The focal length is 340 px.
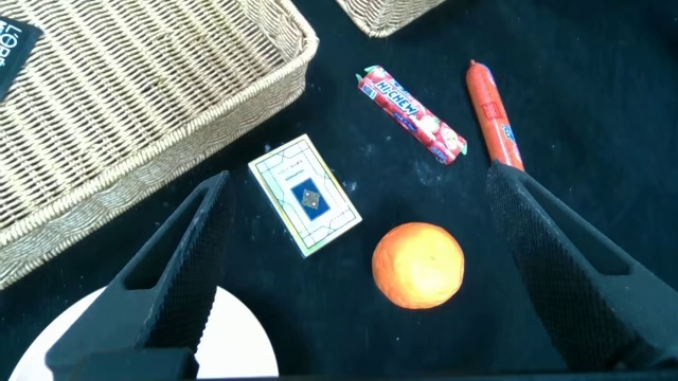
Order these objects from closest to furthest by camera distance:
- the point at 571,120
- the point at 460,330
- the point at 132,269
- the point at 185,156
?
the point at 132,269 < the point at 185,156 < the point at 460,330 < the point at 571,120

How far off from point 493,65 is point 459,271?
0.279 m

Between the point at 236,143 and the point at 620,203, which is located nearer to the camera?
the point at 236,143

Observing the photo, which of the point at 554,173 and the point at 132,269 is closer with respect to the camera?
the point at 132,269

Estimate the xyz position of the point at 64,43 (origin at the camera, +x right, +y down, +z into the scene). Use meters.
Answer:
(-0.238, -0.129, 0.301)

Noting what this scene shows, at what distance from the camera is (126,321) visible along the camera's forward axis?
0.068 metres

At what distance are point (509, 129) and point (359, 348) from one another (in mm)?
266

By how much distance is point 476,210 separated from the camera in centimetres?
34.9

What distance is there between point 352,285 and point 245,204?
0.388ft

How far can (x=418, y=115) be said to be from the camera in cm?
34.2

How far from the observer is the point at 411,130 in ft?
1.149

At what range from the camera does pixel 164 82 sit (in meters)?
0.310

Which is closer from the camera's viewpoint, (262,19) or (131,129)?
(131,129)

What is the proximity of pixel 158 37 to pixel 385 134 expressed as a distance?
23.7cm

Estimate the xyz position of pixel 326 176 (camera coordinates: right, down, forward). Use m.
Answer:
(-0.005, -0.012, 0.306)

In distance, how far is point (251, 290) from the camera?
11.22 inches

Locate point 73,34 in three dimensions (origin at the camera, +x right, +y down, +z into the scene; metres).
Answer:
(-0.233, -0.140, 0.305)

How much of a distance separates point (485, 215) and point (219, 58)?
0.306m

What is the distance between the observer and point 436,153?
1.142 feet

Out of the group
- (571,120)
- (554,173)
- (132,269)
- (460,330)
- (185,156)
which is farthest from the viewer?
(571,120)

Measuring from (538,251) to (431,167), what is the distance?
0.268 meters

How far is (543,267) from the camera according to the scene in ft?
0.290

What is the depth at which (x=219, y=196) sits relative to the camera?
107 mm
